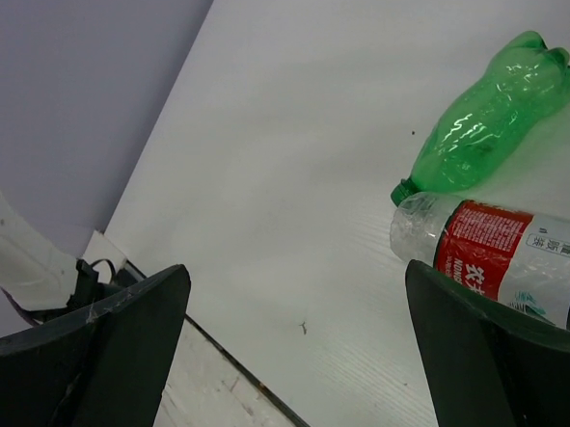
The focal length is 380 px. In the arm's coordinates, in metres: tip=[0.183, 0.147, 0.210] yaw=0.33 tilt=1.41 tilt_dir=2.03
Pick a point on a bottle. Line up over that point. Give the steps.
Bottle: at (528, 82)
Going straight down, the gripper lands at: (464, 338)
Offset right in the image ≈ 0.094 m
Offset up in the image ≈ 0.146 m
Image right, in the arm's axes = (cos(yaw), sin(yaw)) = (cos(0.33), sin(0.33)) = (0.946, 0.324)
Image up, in the arm's axes = (-sin(yaw), cos(yaw)) = (-0.324, 0.946)
Move = offset right · image right + offset up · image up = 0.094 · (0.946, 0.324) + 0.146 · (-0.324, 0.946) = (0.042, 0.169) m
Goal = tip + move = (0.183, 0.147) + (0.042, 0.169) = (0.225, 0.316) m
Distance to move = √(0.042² + 0.169²) = 0.174 m
Lined up before moving (within 0.02 m)? 0.174 ≥ 0.02, so no
